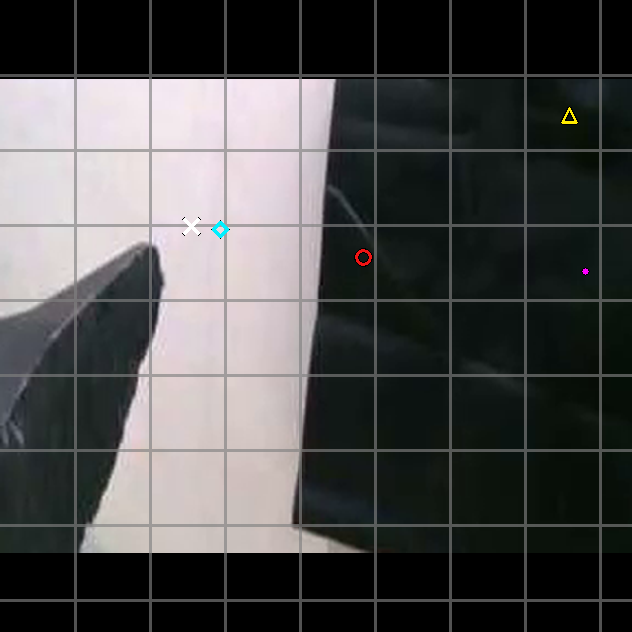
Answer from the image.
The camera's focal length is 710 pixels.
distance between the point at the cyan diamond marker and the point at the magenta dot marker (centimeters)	26.3
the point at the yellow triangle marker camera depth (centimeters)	36.7
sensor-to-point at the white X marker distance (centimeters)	54.1
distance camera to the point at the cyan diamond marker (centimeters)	52.8
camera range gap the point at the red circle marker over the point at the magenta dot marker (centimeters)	6.8
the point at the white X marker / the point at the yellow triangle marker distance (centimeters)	28.7
